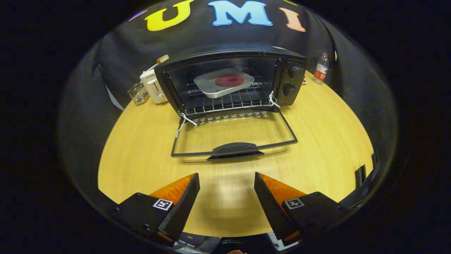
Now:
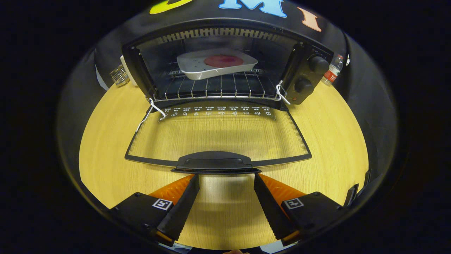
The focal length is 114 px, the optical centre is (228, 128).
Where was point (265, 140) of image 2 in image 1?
[268, 133]
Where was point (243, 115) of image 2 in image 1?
[249, 119]
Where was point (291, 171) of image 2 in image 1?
[291, 155]
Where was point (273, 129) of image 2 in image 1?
[272, 126]
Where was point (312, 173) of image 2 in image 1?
[309, 154]
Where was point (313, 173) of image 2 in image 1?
[311, 155]
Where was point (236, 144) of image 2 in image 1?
[247, 139]
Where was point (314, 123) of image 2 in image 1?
[306, 117]
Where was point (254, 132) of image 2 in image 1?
[259, 129]
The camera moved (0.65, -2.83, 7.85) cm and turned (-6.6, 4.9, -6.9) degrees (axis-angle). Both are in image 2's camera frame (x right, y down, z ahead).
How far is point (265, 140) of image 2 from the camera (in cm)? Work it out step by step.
In image 1: (268, 133)
Lens distortion: small
Without the rotation = (268, 133) rotated by (6.6, -4.9, 6.9) degrees = (257, 124)
Shift in y = 124 - 140 = -16 px
Pixels from centre = 124 - 128 = -4 px
Depth = (focal length * move down - pixels from centre * move ahead) / shift = (114 * (-2.83) - (-4) * 7.85) / (-16) = (-322.62 - (-31.4)) / (-16) = -291.22 / (-16) = 18.2 cm
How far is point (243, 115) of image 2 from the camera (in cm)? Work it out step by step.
In image 1: (249, 119)
Lens distortion: small
Without the rotation = (249, 119) rotated by (6.6, -4.9, 6.9) degrees = (241, 108)
Shift in y = 108 - 115 = -7 px, too small to triangulate
Depth: about 22.0 cm
